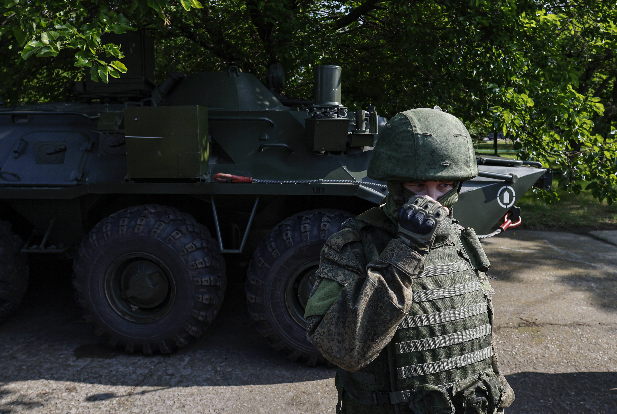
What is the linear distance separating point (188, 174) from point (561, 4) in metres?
6.20

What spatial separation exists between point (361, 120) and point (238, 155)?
1.01 m

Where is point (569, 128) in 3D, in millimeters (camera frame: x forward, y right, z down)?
(5668, 2774, -838)

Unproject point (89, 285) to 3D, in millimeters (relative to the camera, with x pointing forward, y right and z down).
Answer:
(3965, -1630, 585)

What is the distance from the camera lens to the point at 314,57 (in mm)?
6148

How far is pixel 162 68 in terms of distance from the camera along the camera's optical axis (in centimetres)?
792

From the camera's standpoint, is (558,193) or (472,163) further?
(558,193)

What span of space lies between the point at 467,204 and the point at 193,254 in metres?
2.09

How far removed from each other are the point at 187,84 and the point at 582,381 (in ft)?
12.8

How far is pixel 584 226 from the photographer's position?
29.0ft

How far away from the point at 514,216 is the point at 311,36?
3.39 metres

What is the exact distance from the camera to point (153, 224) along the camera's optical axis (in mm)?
3898

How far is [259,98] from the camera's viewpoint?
15.3 ft

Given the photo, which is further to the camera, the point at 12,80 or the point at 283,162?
the point at 12,80

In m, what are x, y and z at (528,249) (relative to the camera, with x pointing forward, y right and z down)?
(7.35, 3.03, 0.58)

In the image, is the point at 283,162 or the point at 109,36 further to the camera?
the point at 109,36

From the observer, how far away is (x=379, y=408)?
1709 mm

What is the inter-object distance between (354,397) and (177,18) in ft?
19.9

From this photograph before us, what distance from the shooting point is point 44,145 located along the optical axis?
444 cm

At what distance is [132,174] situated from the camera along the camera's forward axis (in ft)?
12.9

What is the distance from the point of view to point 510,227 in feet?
14.6

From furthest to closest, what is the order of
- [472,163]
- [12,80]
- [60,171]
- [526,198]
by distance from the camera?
1. [526,198]
2. [12,80]
3. [60,171]
4. [472,163]

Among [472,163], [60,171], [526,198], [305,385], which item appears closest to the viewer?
[472,163]
